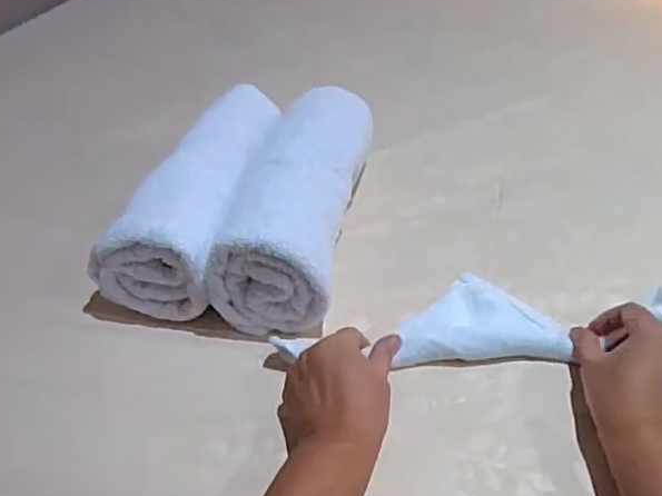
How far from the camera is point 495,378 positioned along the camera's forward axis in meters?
0.49

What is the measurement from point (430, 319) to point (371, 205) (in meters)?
0.20

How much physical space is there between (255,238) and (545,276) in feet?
0.95

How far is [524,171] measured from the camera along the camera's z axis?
2.548 ft

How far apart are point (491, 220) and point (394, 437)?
1.007ft

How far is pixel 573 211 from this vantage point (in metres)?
0.69

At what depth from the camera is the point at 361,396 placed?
0.44 m

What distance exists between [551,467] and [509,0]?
120.4 centimetres

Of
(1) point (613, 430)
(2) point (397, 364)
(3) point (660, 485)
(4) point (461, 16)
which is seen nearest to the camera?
(3) point (660, 485)

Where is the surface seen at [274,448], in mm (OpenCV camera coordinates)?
(-42, 151, 460)

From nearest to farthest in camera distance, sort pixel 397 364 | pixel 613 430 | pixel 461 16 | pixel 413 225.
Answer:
pixel 613 430
pixel 397 364
pixel 413 225
pixel 461 16

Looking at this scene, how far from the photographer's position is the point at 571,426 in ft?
1.50

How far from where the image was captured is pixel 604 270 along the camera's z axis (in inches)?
23.84

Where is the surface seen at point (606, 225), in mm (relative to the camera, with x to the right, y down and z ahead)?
(293, -24, 668)

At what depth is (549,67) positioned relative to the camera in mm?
1158

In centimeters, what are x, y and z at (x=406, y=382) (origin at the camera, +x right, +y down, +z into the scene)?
(6.1, 10.8, 49.5)

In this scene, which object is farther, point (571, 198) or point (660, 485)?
point (571, 198)

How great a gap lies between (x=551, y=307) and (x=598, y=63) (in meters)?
0.75

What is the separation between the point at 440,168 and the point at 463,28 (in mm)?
647

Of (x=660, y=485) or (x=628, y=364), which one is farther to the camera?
(x=628, y=364)

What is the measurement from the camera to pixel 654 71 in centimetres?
109.8

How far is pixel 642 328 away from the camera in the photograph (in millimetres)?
454

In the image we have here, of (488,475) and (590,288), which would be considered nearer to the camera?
(488,475)
